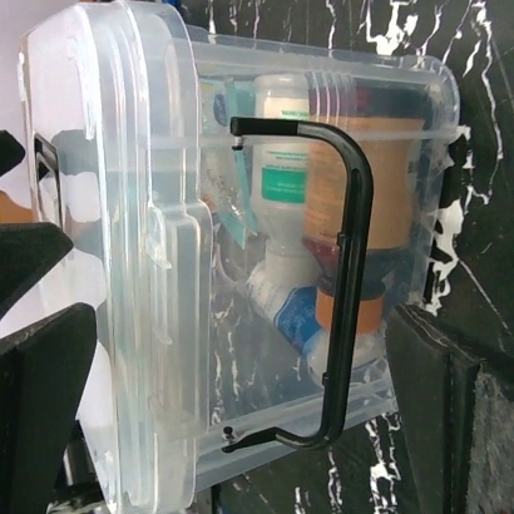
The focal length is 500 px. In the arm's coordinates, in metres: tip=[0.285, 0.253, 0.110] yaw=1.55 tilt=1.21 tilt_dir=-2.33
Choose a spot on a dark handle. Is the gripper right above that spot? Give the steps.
Dark handle: at (351, 240)
Going straight down, the gripper lands at: (241, 312)
Offset right in the picture: about 0.021 m
Offset up in the picture: about 0.023 m
Picture right, in the arm's axes = (cos(yaw), sin(yaw)) = (cos(1.55), sin(1.55)) = (0.021, 1.000)
Picture up, in the arm's axes = (-sin(yaw), cos(yaw)) = (-1.000, 0.021)
Move = offset right * picture right + offset up * picture up = 0.021 * (0.021, 1.000) + 0.023 * (-1.000, 0.021) = (-0.023, 0.021) m
Goal = tip + move = (0.285, 0.253) + (-0.023, 0.021) = (0.262, 0.274) m
Length of the move = sqrt((-0.023)^2 + 0.021^2) = 0.031 m
Lined up (within 0.02 m)? 0.031 >= 0.02, so no
